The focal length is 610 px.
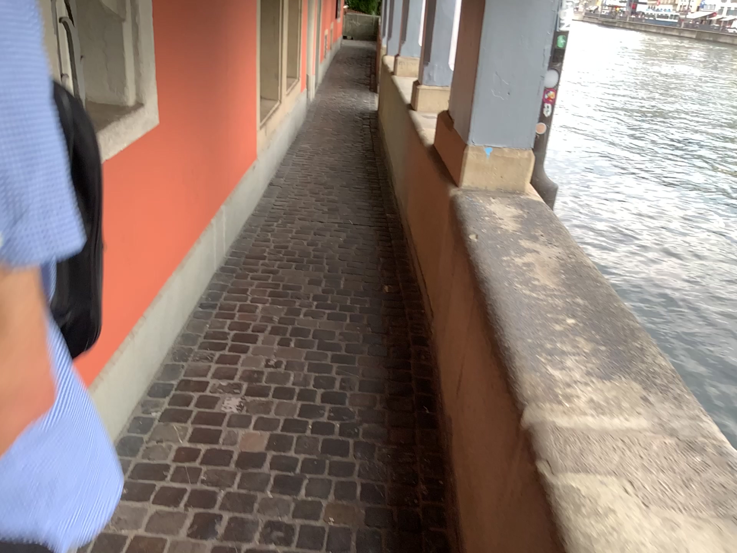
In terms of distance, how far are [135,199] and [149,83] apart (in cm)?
42

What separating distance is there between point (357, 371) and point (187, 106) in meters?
1.34

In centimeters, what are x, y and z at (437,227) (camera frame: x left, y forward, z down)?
(-33, 266, -21)

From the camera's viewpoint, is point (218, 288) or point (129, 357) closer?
point (129, 357)

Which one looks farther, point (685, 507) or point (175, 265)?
point (175, 265)

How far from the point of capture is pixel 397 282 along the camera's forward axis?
11.1 ft

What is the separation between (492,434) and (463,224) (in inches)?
41.7

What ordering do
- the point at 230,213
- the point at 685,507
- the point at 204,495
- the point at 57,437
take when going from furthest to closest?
the point at 230,213
the point at 204,495
the point at 685,507
the point at 57,437

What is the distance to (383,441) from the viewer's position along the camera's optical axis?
7.02 ft

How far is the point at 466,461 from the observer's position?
1.69m

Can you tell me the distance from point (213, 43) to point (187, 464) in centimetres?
199

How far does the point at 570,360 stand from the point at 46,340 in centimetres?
124

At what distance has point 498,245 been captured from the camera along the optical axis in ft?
6.86

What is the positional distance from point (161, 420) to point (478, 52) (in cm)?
192

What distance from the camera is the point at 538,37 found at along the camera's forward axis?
8.05 ft

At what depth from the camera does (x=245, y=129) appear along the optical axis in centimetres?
391

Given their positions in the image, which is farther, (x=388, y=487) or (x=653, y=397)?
(x=388, y=487)

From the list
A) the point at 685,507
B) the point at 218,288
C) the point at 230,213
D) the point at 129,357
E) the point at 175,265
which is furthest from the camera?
the point at 230,213

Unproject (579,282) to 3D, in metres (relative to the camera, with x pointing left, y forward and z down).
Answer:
(-0.66, 1.86, 0.02)

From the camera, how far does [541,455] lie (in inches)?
45.1

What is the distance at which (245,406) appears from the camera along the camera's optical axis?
2238mm

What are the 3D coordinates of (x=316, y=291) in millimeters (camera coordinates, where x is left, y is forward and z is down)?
(238, 3184, 73)

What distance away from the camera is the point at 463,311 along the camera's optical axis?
2014mm
